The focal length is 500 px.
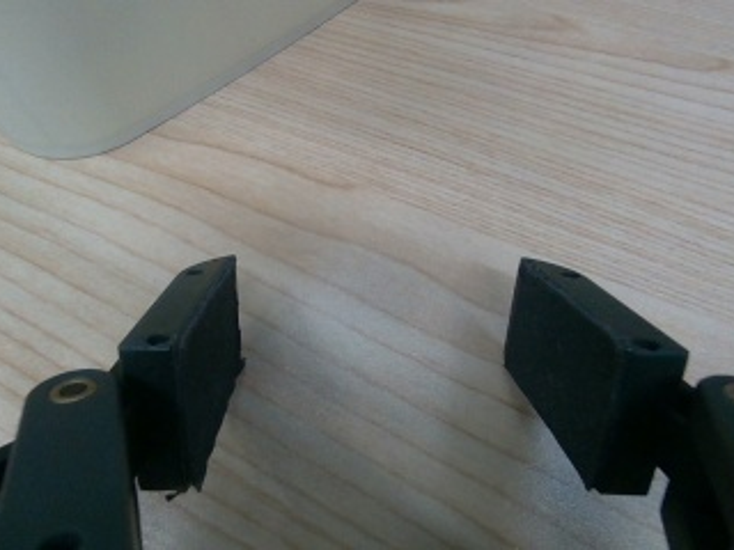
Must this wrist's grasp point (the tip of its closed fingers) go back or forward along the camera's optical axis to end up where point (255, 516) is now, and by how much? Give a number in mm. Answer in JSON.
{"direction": "back", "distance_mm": 22}

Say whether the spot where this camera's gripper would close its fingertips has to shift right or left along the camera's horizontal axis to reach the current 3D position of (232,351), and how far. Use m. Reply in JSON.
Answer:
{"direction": "left", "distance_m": 0.025}

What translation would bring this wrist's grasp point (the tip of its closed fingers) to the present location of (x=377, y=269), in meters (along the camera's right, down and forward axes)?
(0.003, -0.008, 0.006)

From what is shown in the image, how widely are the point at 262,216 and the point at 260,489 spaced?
0.064 meters

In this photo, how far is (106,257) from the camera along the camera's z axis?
116 mm

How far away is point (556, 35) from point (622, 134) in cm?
4.5

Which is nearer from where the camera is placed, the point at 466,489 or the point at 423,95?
the point at 466,489

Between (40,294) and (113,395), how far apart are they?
69mm

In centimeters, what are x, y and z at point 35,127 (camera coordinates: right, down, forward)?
(-8.4, -3.7, 11.8)

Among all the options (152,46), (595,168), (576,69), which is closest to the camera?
(152,46)

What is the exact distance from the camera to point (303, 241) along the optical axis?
0.399 feet

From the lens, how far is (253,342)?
10.8 centimetres

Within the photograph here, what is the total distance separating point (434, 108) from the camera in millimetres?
148

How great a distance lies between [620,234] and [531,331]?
0.056 meters

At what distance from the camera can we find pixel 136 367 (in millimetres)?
61

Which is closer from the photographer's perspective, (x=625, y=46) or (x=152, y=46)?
(x=152, y=46)

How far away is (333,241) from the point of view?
122mm

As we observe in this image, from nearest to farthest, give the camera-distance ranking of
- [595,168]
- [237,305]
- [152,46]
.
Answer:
1. [237,305]
2. [152,46]
3. [595,168]

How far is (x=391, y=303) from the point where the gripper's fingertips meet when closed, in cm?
0.6

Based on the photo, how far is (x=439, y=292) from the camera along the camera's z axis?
11.7 centimetres

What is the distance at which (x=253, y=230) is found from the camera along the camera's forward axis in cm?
12.2

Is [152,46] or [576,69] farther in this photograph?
[576,69]

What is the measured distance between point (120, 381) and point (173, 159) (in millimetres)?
86

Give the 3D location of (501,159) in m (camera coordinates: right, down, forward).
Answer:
(0.036, -0.032, 0.139)

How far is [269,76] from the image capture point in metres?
0.151

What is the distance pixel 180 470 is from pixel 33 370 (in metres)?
0.058

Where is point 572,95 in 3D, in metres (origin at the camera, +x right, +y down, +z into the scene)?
(0.061, -0.054, 0.154)
